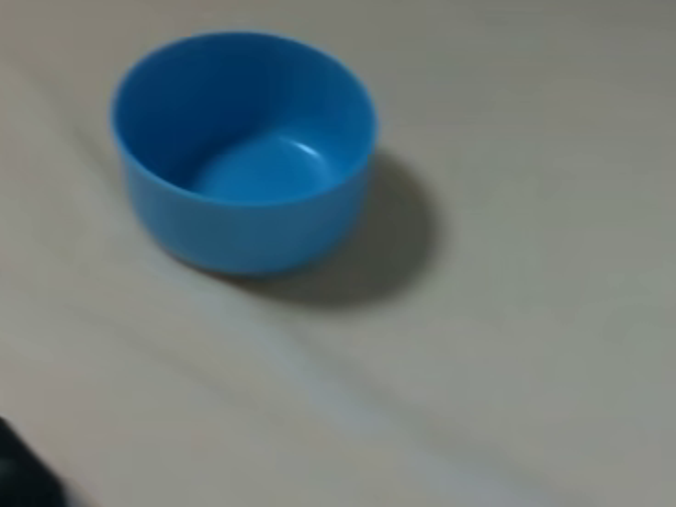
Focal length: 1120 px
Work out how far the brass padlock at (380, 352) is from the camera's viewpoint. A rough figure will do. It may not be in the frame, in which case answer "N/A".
N/A
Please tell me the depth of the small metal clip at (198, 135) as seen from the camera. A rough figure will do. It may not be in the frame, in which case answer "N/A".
N/A
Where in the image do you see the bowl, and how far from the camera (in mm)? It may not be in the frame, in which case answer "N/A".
(243, 151), 540 mm
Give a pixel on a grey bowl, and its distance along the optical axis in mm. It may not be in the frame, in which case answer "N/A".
N/A
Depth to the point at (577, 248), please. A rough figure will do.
519 mm
